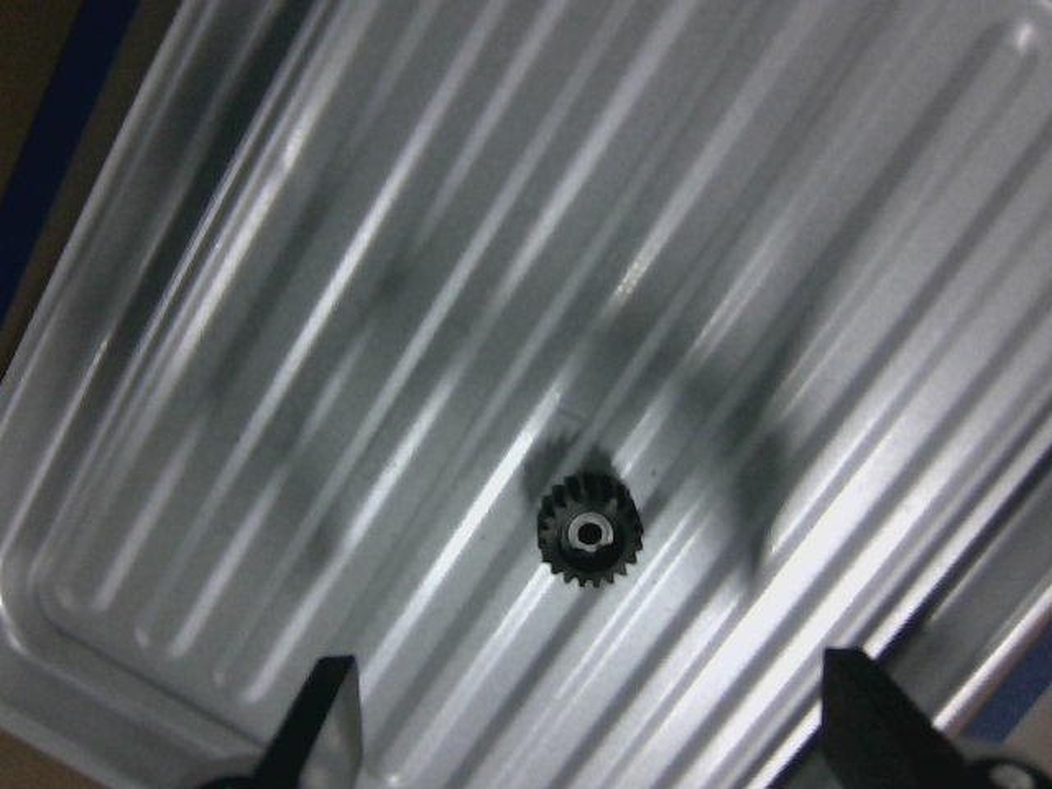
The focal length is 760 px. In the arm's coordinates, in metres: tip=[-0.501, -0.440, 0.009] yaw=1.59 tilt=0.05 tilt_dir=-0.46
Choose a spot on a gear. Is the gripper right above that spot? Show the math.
Gear: pixel (589, 526)
Spot straight below the gripper: (583, 652)
Gap right in the image ≈ 0.001 m
Gap up in the image ≈ 0.032 m
Image right, in the arm's axes = (cos(yaw), sin(yaw)) = (cos(1.59), sin(1.59)) = (-0.019, 1.000)
Image up, in the arm's axes = (-sin(yaw), cos(yaw)) = (-1.000, -0.019)
Move = gap right × image right + gap up × image up = 0.001 × (-0.019, 1.000) + 0.032 × (-1.000, -0.019) = (-0.032, 0.000) m
Goal = tip + move = (-0.501, -0.440) + (-0.032, 0.000) = (-0.533, -0.440) m
Length of the move = √((-0.032)² + 0.000²) = 0.032 m
Lined up (within 0.02 m)? 0.032 ≥ 0.02, so no
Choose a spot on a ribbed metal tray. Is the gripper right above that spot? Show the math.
Ribbed metal tray: pixel (411, 262)
Spot straight below the gripper: (583, 652)
Gap right in the image ≈ -0.033 m
Gap up in the image ≈ 0.085 m
Image right, in the arm's axes = (cos(yaw), sin(yaw)) = (cos(1.59), sin(1.59)) = (-0.019, 1.000)
Image up, in the arm's axes = (-sin(yaw), cos(yaw)) = (-1.000, -0.019)
Move = gap right × image right + gap up × image up = -0.033 × (-0.019, 1.000) + 0.085 × (-1.000, -0.019) = (-0.084, -0.035) m
Goal = tip + move = (-0.501, -0.440) + (-0.084, -0.035) = (-0.585, -0.475) m
Length of the move = √((-0.084)² + (-0.035)²) = 0.091 m
Lined up (within 0.02 m)? 0.091 ≥ 0.02, so no
